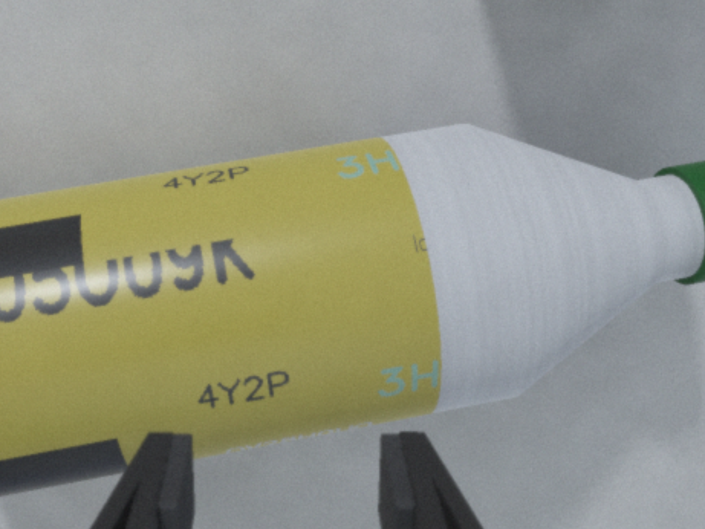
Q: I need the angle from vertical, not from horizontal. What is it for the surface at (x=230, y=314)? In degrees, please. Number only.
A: 64
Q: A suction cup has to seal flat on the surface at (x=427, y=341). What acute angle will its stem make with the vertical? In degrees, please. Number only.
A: 3
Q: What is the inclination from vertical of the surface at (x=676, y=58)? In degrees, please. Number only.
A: 90
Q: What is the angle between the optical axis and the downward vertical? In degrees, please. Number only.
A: 28
